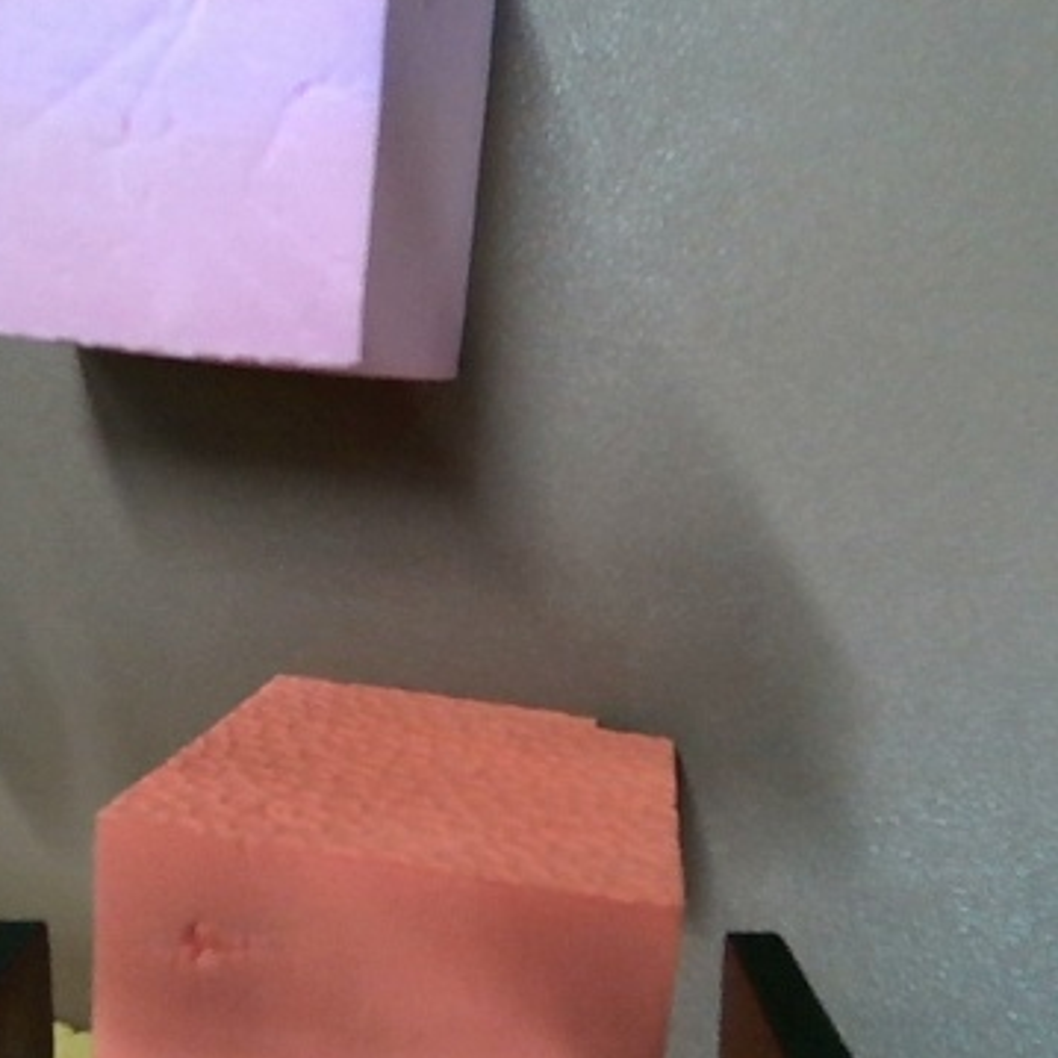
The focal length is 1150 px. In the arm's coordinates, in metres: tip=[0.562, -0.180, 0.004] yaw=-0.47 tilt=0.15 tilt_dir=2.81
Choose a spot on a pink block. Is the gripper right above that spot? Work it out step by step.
Pink block: pixel (113, 86)
Spot straight below the gripper: (388, 989)
Offset right in the picture: about -0.012 m
Offset up in the picture: about 0.113 m
Picture right, in the arm's axes = (cos(yaw), sin(yaw)) = (cos(-0.47), sin(-0.47)) = (0.892, -0.453)
Picture up, in the arm's axes = (-sin(yaw), cos(yaw)) = (0.453, 0.892)
Move = offset right * picture right + offset up * picture up = -0.012 * (0.892, -0.453) + 0.113 * (0.453, 0.892) = (0.040, 0.106) m
Target = tip + move = (0.562, -0.180) + (0.040, 0.106) = (0.602, -0.074) m
Distance to move = sqrt(0.040^2 + 0.106^2) = 0.113 m
Lined up (within 0.02 m)? 0.113 >= 0.02, so no
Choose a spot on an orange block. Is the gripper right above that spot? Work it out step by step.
Orange block: pixel (375, 974)
Spot straight below the gripper: (388, 989)
Offset right in the picture: about 0.010 m
Offset up in the picture: about 0.027 m
Picture right, in the arm's axes = (cos(yaw), sin(yaw)) = (cos(-0.47), sin(-0.47)) = (0.892, -0.453)
Picture up, in the arm's axes = (-sin(yaw), cos(yaw)) = (0.453, 0.892)
Move = offset right * picture right + offset up * picture up = 0.010 * (0.892, -0.453) + 0.027 * (0.453, 0.892) = (0.021, 0.020) m
Target = tip + move = (0.562, -0.180) + (0.021, 0.020) = (0.583, -0.160) m
Distance to move = sqrt(0.021^2 + 0.020^2) = 0.029 m
Lined up (within 0.02 m)? 0.029 >= 0.02, so no
